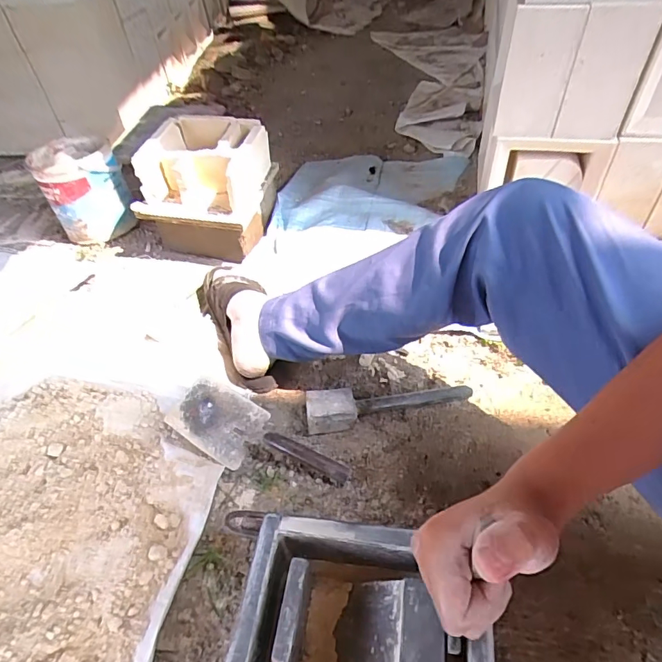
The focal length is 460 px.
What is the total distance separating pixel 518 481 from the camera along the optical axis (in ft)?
1.07

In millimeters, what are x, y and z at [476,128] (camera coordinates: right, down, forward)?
(411, -570, 1303)

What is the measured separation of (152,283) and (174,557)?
1.915 ft

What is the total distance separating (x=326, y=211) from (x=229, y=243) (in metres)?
0.25

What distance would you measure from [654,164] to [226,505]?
939 millimetres

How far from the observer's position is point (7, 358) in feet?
2.77

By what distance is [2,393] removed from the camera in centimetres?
80.2

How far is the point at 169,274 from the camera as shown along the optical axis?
0.99 meters

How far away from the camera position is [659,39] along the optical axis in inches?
28.92

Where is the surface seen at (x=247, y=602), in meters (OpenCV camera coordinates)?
(-0.083, 0.271, 0.461)

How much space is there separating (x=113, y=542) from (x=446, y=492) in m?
0.45

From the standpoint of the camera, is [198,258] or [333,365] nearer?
[333,365]

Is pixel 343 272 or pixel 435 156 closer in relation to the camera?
pixel 343 272

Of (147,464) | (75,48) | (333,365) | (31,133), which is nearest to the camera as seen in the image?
(147,464)

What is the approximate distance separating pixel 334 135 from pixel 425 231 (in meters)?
0.82

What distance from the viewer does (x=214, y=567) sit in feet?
1.95

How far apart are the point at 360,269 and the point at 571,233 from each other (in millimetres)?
267

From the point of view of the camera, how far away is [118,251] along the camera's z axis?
1.05 meters

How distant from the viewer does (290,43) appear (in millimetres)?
1726

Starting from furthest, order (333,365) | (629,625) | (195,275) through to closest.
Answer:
(195,275), (333,365), (629,625)

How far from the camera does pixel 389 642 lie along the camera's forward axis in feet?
1.48

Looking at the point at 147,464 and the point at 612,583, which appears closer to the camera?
the point at 612,583

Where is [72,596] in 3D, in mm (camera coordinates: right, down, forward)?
(-319, 328, 571)
